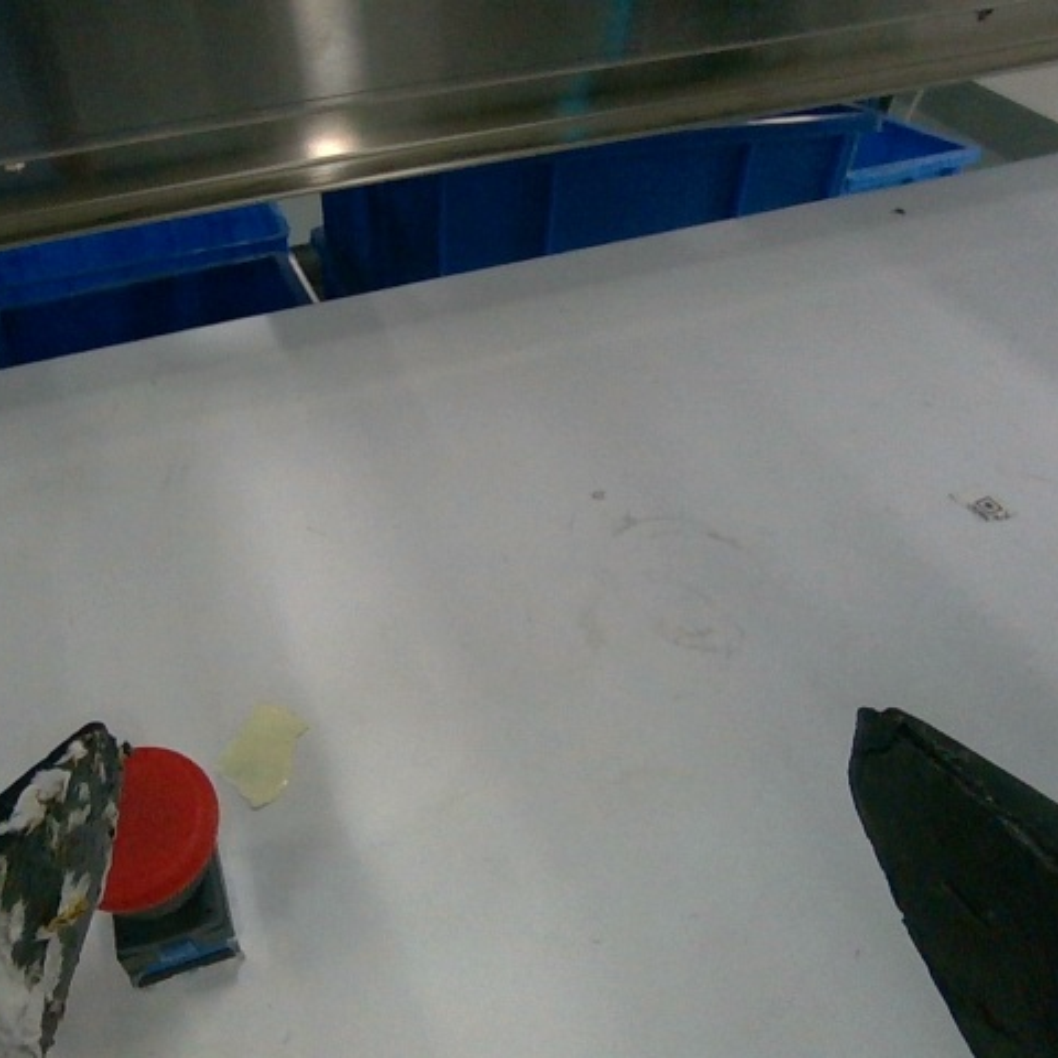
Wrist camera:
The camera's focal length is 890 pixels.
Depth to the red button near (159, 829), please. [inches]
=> About 7.8 inches.
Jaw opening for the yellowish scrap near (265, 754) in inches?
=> About 0.9 inches across.
